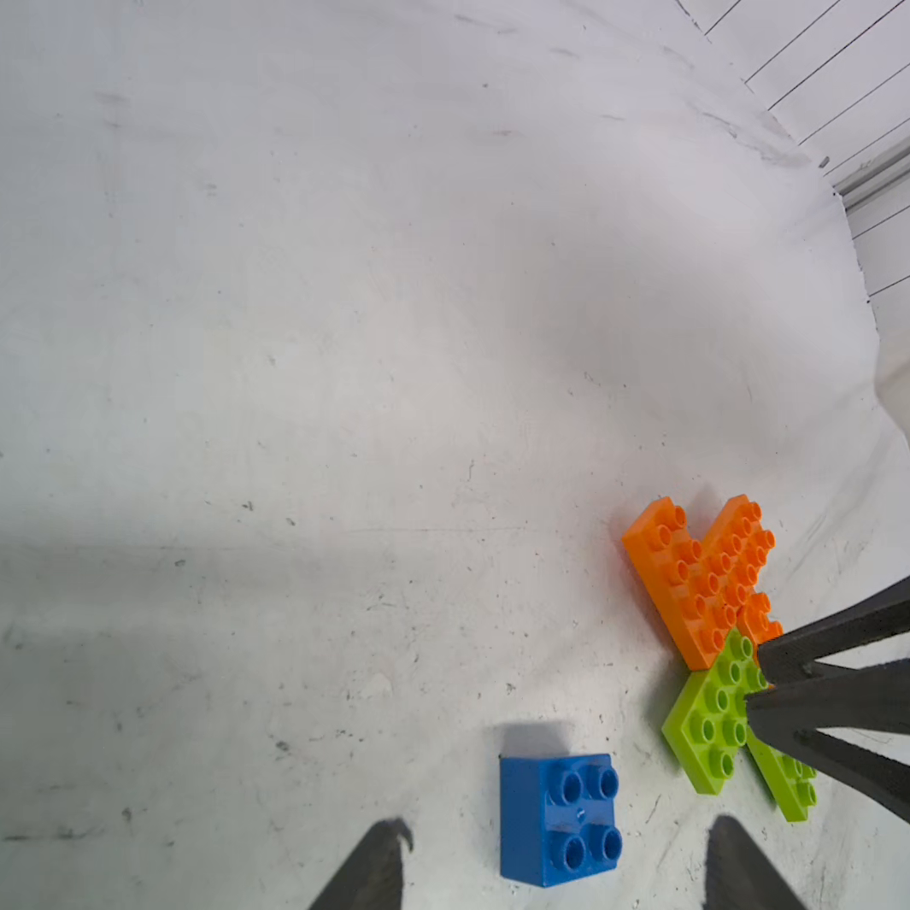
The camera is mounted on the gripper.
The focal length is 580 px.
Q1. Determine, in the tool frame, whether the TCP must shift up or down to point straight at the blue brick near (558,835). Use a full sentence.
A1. For pointing at the blue brick near (558,835), the required vertical shift in the end effector's frame is down.

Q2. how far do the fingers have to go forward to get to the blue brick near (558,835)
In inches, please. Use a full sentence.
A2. The approach-axis offset between the TCP and the blue brick near (558,835) is 1.8 in.

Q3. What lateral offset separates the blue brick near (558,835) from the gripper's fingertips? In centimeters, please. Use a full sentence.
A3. Seen from the wrist camera, the blue brick near (558,835) is offset from the fingertips by 1.0 cm right.

